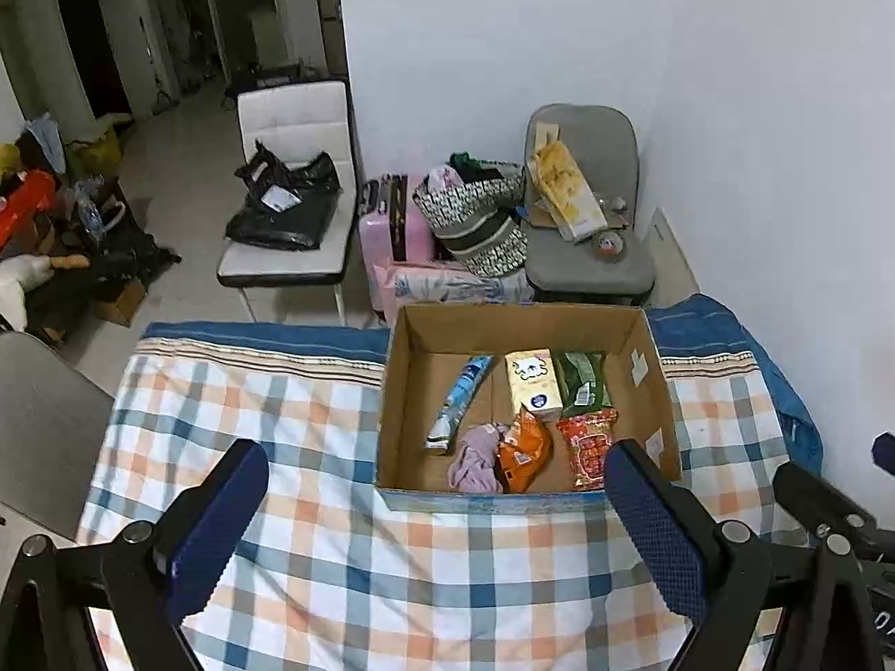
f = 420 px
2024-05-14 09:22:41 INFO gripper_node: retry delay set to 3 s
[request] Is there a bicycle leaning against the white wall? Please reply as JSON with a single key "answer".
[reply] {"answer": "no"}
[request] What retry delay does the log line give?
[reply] The log line gives a retry delay of 3 s.
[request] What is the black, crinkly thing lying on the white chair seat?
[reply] A black plastic bag.
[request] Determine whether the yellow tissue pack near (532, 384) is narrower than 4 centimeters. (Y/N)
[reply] N
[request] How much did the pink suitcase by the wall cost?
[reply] The photo can't show what the suitcase cost, so I can't tell.
